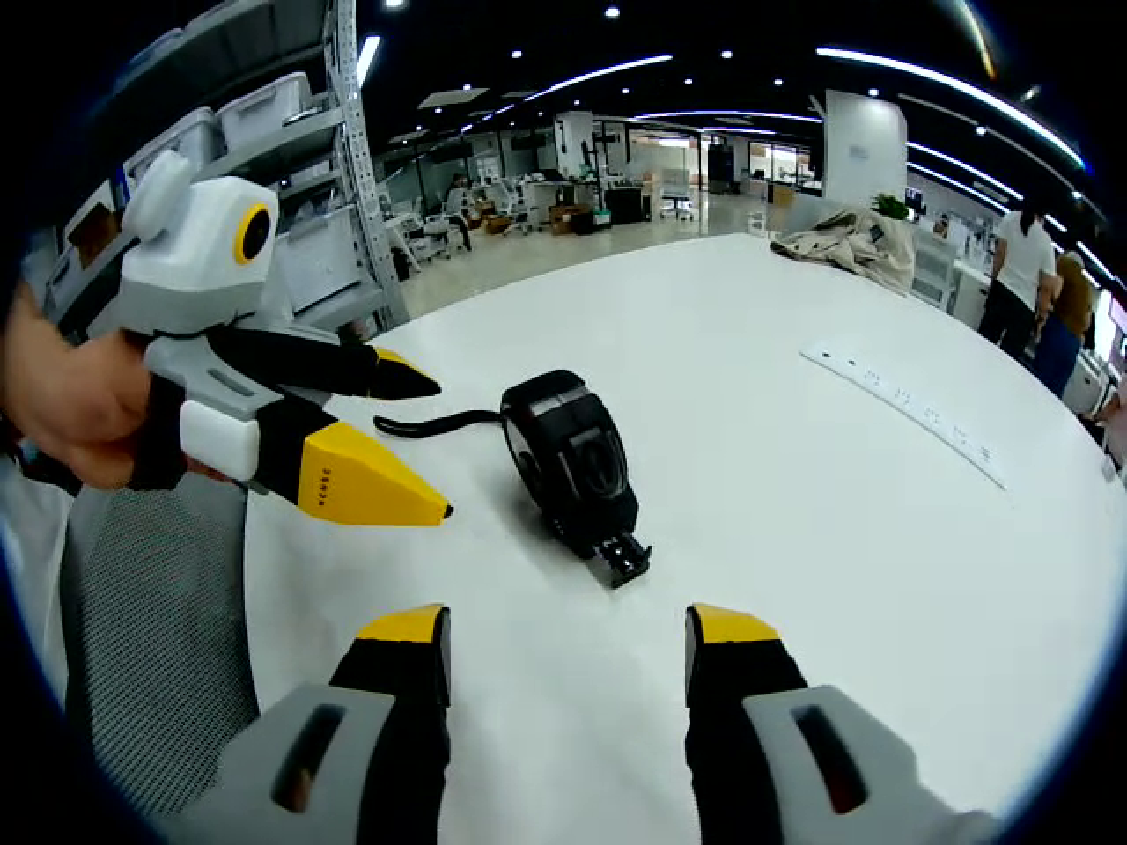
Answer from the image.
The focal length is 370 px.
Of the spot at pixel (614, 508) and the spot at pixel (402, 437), the spot at pixel (402, 437) is lower.
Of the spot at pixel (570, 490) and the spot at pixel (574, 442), the spot at pixel (574, 442) is higher.
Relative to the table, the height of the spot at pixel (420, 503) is 4 inches.
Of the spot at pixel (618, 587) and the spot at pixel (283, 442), the spot at pixel (283, 442) is higher.
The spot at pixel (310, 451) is 5 inches above the table.
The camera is 8 inches above the table.
